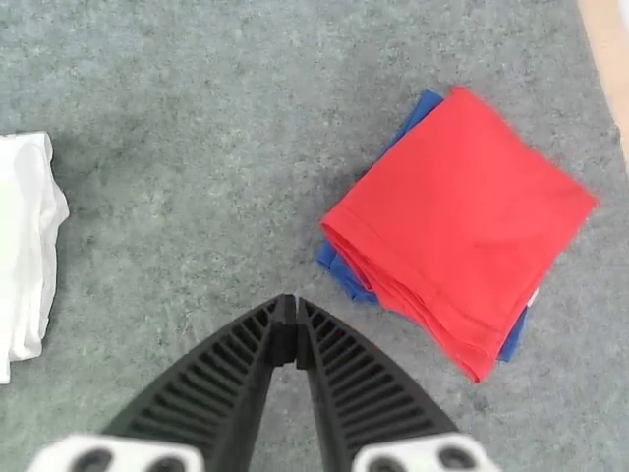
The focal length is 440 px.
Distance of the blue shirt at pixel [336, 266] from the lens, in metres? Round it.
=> 0.31
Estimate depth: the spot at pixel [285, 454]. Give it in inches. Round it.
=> 12
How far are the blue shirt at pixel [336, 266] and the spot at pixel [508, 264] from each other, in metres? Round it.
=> 0.12
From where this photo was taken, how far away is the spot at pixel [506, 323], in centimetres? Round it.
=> 30
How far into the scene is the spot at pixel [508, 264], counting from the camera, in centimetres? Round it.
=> 31
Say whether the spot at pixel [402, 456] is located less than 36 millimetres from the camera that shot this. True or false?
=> false
